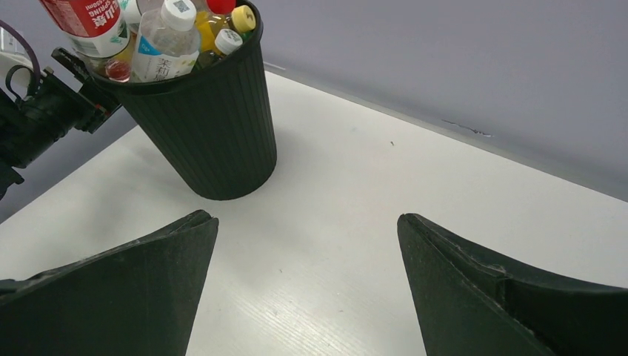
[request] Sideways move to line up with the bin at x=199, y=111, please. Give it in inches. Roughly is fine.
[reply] left: 6 in
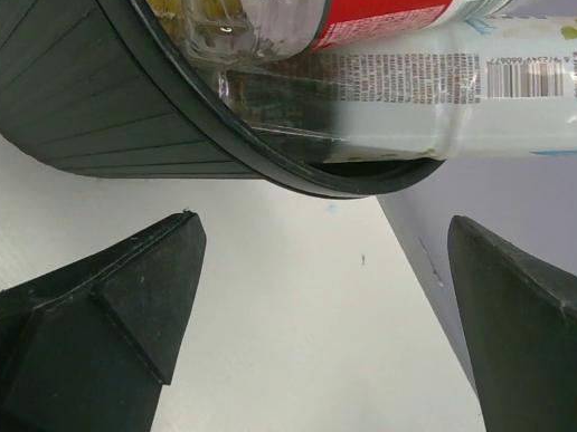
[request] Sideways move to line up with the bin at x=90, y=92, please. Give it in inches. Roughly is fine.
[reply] left: 4 in
